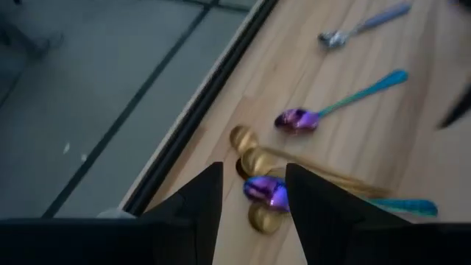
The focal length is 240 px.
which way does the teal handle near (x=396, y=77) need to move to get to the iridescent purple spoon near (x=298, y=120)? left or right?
left
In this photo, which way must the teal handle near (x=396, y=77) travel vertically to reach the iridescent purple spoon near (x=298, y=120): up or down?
down
